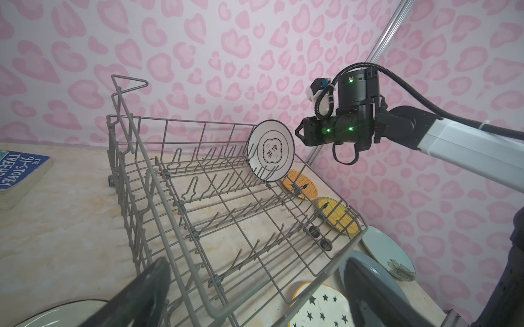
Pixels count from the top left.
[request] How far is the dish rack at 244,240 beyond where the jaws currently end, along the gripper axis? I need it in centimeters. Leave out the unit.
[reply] 28.2
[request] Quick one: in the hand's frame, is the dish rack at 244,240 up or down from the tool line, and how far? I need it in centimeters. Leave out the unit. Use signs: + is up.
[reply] -29.3
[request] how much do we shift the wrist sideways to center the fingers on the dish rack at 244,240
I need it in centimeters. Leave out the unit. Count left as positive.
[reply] 2.2
